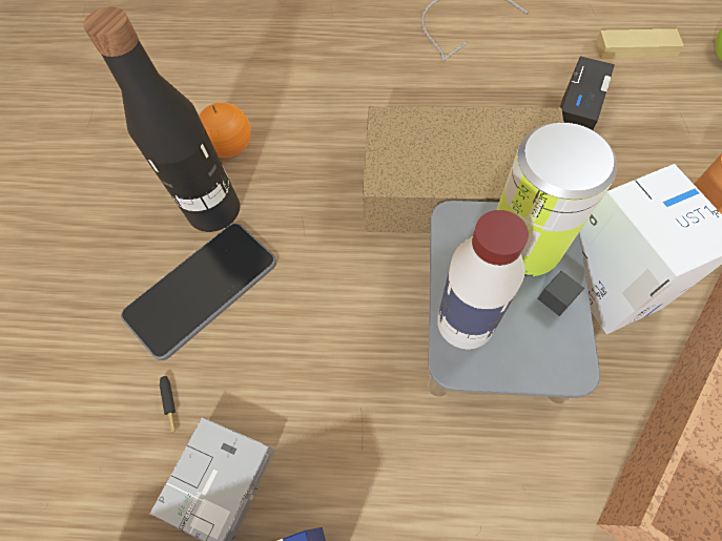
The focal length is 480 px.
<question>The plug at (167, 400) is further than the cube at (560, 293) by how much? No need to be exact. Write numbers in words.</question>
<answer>Six centimetres</answer>
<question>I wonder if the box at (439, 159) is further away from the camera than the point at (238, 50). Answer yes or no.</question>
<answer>No</answer>
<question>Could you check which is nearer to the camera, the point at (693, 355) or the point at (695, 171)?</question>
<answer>The point at (693, 355)</answer>
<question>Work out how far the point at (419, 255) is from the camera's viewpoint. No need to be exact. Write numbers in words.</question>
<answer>Fifty centimetres</answer>
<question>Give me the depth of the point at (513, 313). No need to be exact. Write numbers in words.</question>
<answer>Forty centimetres</answer>
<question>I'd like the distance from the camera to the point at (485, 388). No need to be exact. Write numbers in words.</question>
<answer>Thirty-seven centimetres</answer>
